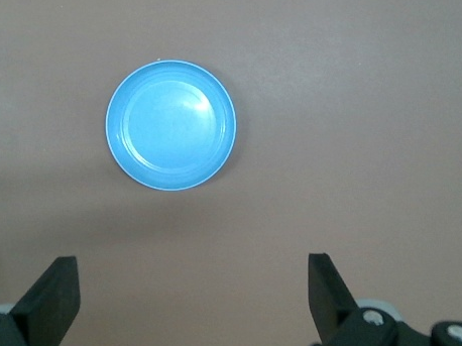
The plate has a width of 19.7 centimeters.
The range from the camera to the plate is 60.7 centimeters.
